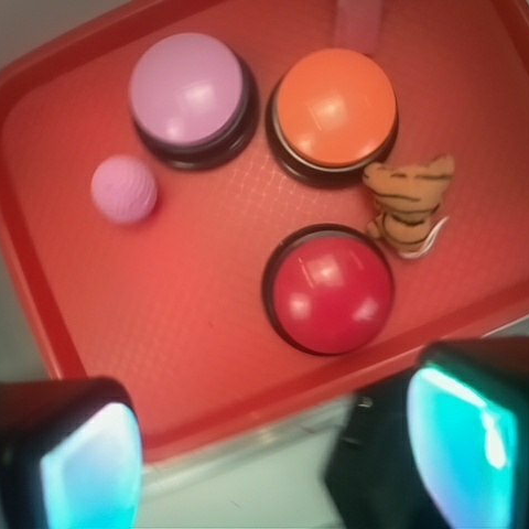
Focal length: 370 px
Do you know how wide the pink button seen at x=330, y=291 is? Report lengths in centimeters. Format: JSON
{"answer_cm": 8.1}
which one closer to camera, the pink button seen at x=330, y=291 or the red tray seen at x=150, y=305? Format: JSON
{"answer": "pink button"}
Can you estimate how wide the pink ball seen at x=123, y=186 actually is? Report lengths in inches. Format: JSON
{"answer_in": 1.5}
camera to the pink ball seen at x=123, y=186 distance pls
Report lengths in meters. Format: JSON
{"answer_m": 0.218}
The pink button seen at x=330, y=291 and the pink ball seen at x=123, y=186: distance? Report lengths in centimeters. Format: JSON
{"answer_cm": 14.0}
